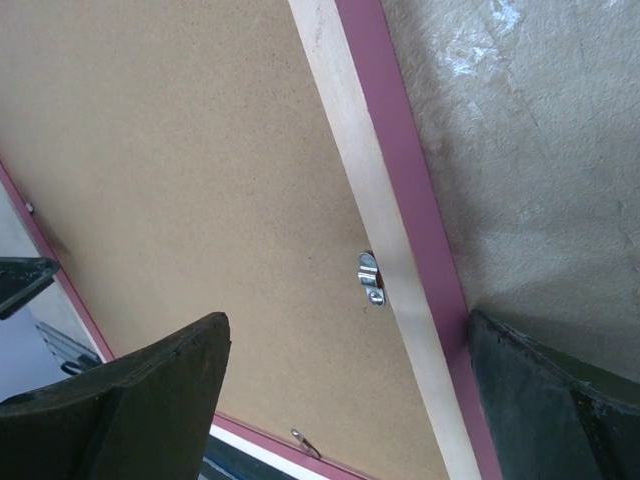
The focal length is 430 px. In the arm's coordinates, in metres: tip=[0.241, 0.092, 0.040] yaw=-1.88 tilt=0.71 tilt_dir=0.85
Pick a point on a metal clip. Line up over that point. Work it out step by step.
Metal clip: pixel (370, 285)
Going straight down, the gripper lands at: (380, 287)
Error right in the image: about -0.006 m
Error up in the image: about -0.002 m
Image right, in the arm's axes = (cos(yaw), sin(yaw)) = (cos(-1.88), sin(-1.88)) = (-0.304, -0.953)
Image up, in the arm's axes = (-sin(yaw), cos(yaw)) = (0.953, -0.304)
Move = error right * image right + error up * image up = -0.006 * (-0.304, -0.953) + (-0.002) * (0.953, -0.304) = (0.000, 0.006) m
Goal = tip + move = (0.241, 0.092) + (0.000, 0.006) = (0.241, 0.098) m
Length of the move = sqrt(0.000^2 + 0.006^2) = 0.006 m
Lined up already (within 0.02 m)? 0.006 < 0.02, so yes
